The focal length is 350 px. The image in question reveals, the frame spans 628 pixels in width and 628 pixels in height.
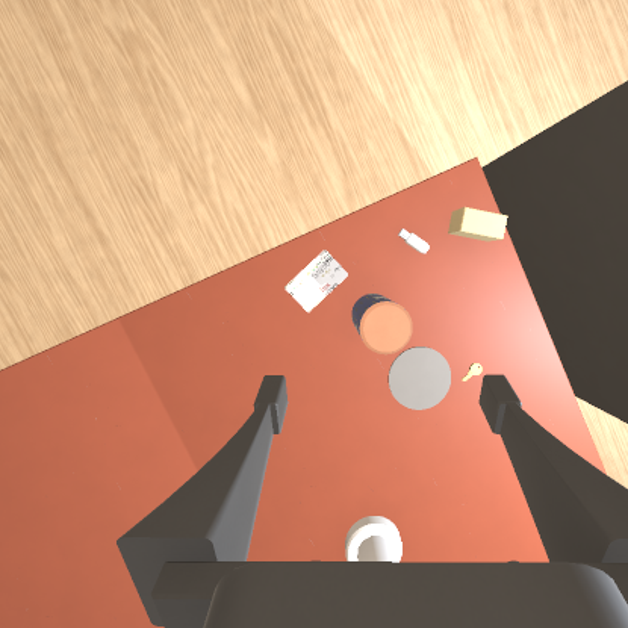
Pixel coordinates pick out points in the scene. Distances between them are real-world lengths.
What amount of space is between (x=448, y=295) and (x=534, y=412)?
245 millimetres

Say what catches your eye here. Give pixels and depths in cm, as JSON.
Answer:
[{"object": "coaster", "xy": [419, 377], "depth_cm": 55.3}, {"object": "block", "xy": [477, 224], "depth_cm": 47.0}, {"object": "card", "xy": [317, 280], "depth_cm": 53.8}, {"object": "can", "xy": [382, 324], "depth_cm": 42.3}, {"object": "plug", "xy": [413, 241], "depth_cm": 51.2}, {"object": "key", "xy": [472, 371], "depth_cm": 55.0}]

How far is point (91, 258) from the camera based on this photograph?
138.9 cm

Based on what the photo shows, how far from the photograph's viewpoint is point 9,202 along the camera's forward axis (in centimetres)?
136.7

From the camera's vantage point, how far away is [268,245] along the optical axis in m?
1.36

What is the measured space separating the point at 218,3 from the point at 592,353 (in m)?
1.70

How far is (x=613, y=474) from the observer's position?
4.824ft

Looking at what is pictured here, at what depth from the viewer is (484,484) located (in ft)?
1.91

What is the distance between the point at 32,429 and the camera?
583mm

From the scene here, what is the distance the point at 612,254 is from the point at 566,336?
36.2 centimetres

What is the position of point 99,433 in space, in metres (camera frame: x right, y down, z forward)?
(-0.312, 0.171, 0.582)

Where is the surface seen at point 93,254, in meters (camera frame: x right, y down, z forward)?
(-0.805, -0.232, 1.388)

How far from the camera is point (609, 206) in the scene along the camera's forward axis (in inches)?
23.59

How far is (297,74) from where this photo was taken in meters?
1.26
